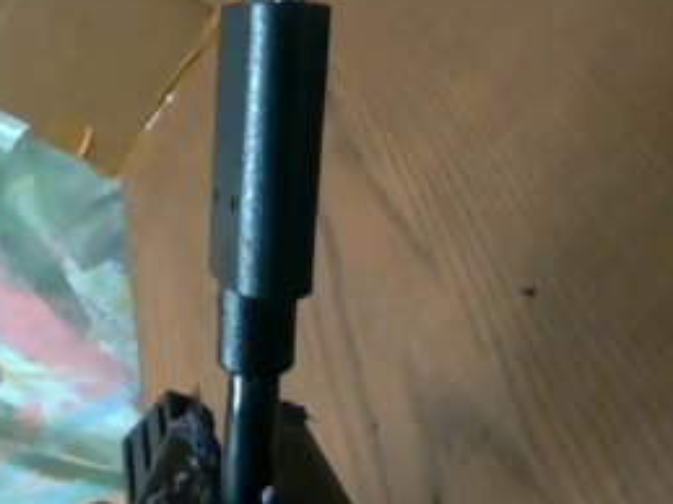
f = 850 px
### Estimate the distance between the camera and the point at (16, 151). Roughly is fine.
Somewhere near 83 cm.

### Let me know how far beyond the point at (294, 22) the point at (81, 19) sits along the viewing direction. Roughly is fine.
It's 67 cm deeper.

### Distance of the charger at (268, 144) relative to the point at (81, 19)? Roughly is fine.
approx 74 cm

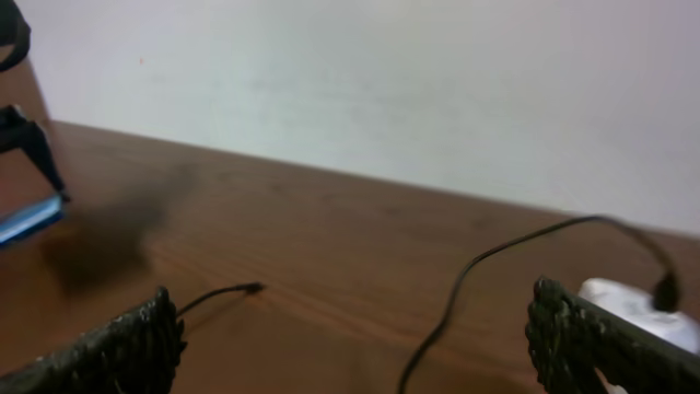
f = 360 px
### Estimate the distance between the camera and the pale wall at (383, 88). Roughly is fine.
Somewhere near 57 cm.

### Let me know how far beyond the socket at (640, 306) the point at (125, 197) sits along the viewing direction. Roughly is fine.
It's 27 cm deeper.

### Distance of the socket at (640, 306) relative to the pale wall at (383, 88)? Roughly is fine.
approx 43 cm

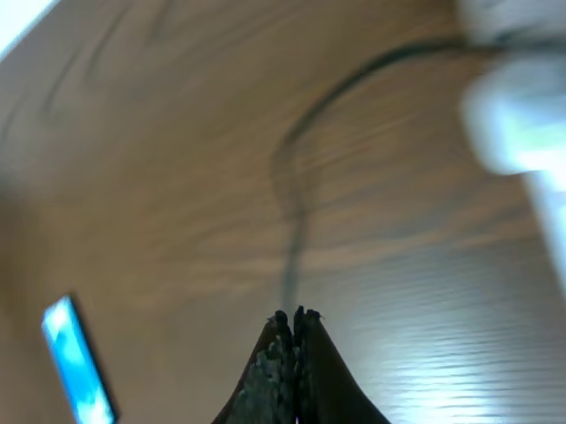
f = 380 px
### Estimate the distance between the camera and the socket at (537, 116). Roughly is fine.
Somewhere near 17 cm.

### Let me know how far beyond the point at (305, 220) the point at (58, 47) sits along the viewing direction. Roughly is fine.
It's 12 cm deeper.

### Distance of the point at (58, 47) relative to the socket at (537, 116)? Roughly is fine.
approx 46 cm

